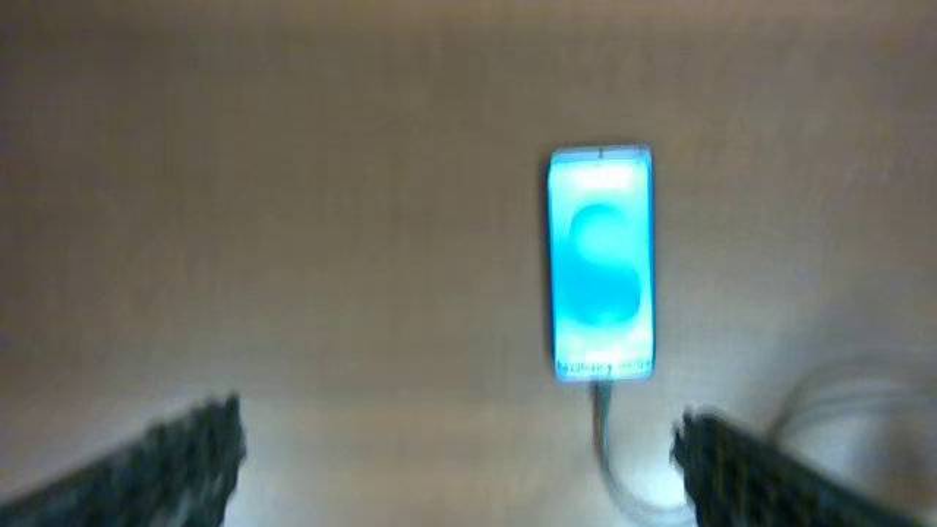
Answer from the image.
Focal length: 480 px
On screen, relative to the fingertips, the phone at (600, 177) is higher.
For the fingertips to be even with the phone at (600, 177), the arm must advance 263 millimeters.
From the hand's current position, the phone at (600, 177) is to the right.
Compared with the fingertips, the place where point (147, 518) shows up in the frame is lower.
